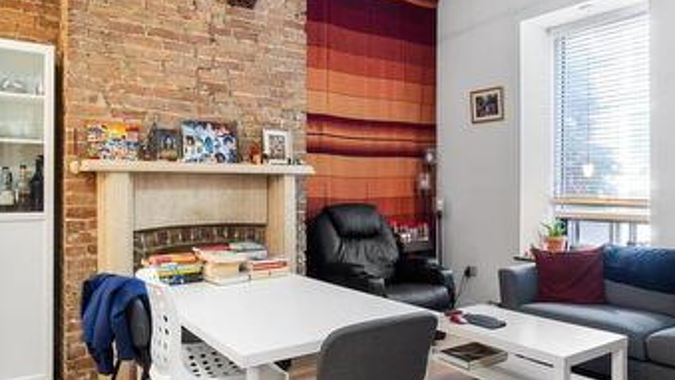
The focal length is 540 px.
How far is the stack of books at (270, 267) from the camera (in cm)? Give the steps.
Edge pixels: (246, 270), (289, 265)
True size ≈ 21.9 cm
Size in pixels = sqrt((289 - 246)^2 + (270 - 265)^2) = 43 px
Distance from the camera = focal length * true size / size in pixels = 540 * 21.9 / 43 = 275.0 cm
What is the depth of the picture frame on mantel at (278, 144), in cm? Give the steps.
Edge pixels: (277, 129), (277, 163)
True size ≈ 24.5 cm
Size in pixels = 163 - 129 = 34 px
Distance from the camera = focal length * true size / size in pixels = 540 * 24.5 / 34 = 389.1 cm
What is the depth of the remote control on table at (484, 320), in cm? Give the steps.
Edge pixels: (462, 315), (505, 326)
True size ≈ 25.2 cm
Size in pixels = sqrt((505 - 462)^2 + (326 - 315)^2) = 44 px
Distance from the camera = focal length * true size / size in pixels = 540 * 25.2 / 44 = 309.3 cm
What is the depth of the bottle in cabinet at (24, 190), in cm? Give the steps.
Edge pixels: (23, 164), (21, 211)
True size ≈ 27.7 cm
Size in pixels = sqrt((23 - 21)^2 + (211 - 164)^2) = 47 px
Distance from the camera = focal length * true size / size in pixels = 540 * 27.7 / 47 = 318.3 cm
